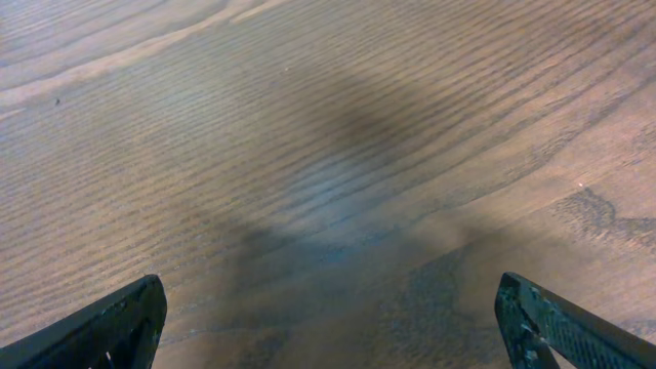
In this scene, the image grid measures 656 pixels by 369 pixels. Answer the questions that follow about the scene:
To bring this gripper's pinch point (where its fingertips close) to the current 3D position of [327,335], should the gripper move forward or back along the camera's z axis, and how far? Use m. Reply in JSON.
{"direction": "forward", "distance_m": 0.029}

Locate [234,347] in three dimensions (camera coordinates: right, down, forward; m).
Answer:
(-0.035, 0.063, 0.127)

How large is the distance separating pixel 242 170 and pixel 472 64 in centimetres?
12.8

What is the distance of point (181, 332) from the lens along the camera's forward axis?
13.2 cm

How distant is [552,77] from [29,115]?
0.964 feet

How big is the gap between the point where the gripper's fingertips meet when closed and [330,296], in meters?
0.036

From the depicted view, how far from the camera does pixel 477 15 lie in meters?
0.183

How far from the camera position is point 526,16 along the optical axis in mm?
178

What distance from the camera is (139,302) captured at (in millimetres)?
84

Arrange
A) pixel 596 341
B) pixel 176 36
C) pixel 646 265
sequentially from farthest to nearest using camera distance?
pixel 176 36 → pixel 646 265 → pixel 596 341

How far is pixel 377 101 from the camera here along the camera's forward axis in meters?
0.167

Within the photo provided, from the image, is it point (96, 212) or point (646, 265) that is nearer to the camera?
point (646, 265)

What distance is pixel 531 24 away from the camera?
17.5 centimetres

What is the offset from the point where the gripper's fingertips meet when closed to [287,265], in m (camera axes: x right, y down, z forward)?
(-0.015, -0.001, 0.043)

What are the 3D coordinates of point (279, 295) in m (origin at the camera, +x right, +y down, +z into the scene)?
(-0.018, 0.045, 0.133)

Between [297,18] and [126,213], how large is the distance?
147mm

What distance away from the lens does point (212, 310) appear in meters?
0.134

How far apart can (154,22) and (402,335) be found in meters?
0.242

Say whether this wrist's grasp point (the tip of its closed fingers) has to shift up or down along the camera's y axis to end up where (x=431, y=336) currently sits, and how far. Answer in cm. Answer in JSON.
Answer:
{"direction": "down", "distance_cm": 2.0}

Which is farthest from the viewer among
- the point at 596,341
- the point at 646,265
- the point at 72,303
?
the point at 72,303

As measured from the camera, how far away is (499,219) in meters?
0.133

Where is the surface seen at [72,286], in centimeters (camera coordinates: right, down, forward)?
(-11.3, 4.6, 14.8)

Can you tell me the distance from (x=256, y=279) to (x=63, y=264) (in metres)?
0.095

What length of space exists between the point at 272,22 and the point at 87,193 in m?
0.142

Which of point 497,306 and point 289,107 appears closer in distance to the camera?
point 497,306

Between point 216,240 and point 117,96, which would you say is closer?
point 216,240

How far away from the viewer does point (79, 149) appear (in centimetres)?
18.3
